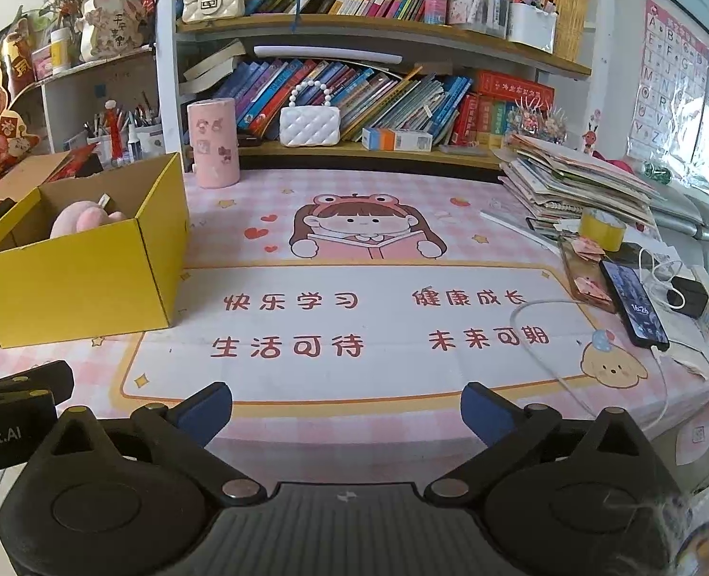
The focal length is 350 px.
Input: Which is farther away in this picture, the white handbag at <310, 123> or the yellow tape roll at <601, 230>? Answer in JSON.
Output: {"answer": "white handbag"}
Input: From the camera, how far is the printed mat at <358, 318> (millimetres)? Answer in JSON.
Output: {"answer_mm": 350}
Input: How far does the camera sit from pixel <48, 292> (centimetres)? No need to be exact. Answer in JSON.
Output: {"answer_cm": 25}
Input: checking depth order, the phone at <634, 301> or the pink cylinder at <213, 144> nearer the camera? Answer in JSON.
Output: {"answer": "phone"}
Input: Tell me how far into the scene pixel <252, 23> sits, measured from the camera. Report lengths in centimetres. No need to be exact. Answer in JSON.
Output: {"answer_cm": 54}
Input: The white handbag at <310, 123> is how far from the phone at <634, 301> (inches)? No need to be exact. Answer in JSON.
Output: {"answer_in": 26}
